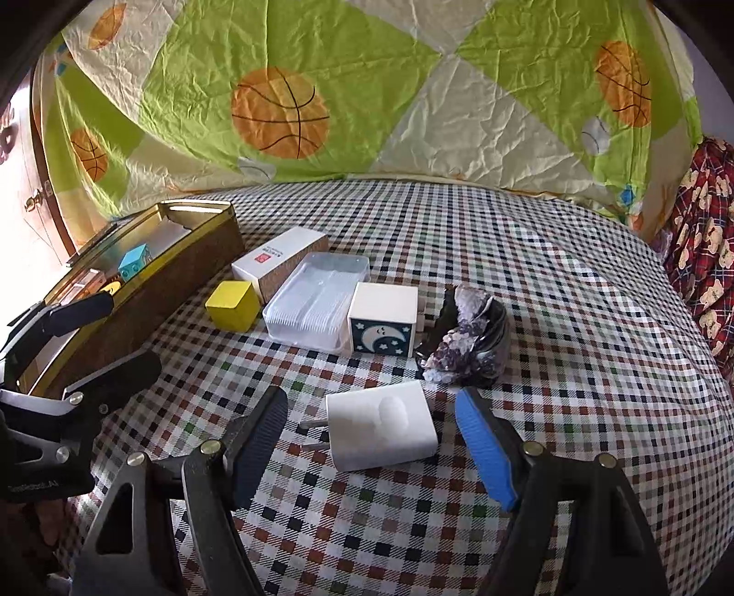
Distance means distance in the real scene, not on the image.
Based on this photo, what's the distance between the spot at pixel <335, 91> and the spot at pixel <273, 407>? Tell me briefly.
About 0.391 meters, straight-line.

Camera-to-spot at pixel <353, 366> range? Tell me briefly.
About 0.167 meters.

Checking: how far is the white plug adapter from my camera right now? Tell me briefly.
Roughly 0.116 meters.

